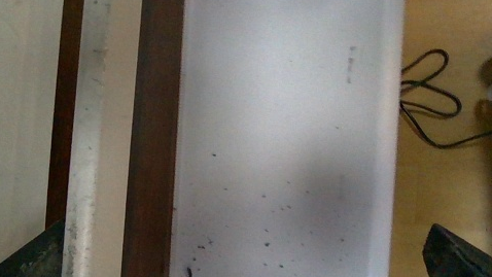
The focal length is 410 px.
Query: fingers -> the handle at (98, 165): lateral, vertical, depth? Roughly is fine.
Result: left: 0.03 m; up: 0.02 m; back: 0.00 m
